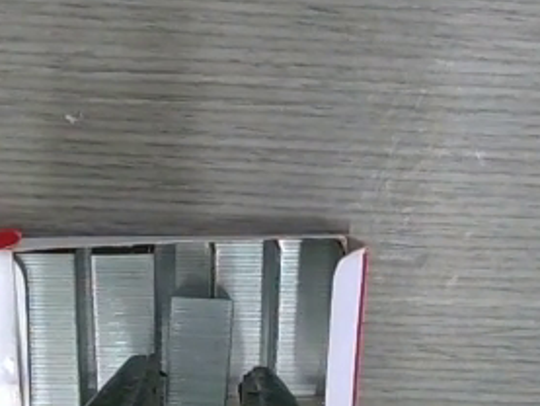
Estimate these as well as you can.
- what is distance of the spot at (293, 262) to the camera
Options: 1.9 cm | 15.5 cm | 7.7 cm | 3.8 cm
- 15.5 cm
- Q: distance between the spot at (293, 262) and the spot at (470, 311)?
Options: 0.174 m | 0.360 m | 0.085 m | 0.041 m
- 0.041 m
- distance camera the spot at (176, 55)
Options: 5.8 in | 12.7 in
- 5.8 in
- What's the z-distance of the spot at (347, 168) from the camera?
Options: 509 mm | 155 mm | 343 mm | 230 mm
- 155 mm
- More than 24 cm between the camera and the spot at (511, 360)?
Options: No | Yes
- No
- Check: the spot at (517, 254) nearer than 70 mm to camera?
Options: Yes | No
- No
